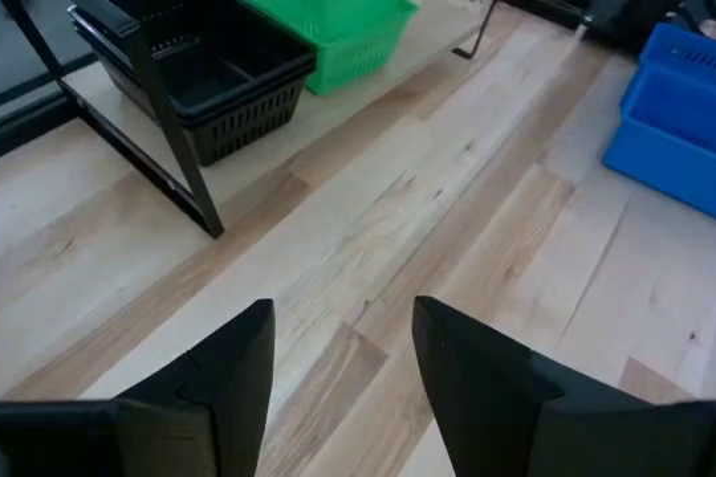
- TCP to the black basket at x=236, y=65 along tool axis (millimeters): 295
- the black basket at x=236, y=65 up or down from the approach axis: up
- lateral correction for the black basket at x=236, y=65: left
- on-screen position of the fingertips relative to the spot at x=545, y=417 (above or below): above
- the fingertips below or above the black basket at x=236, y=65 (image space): below
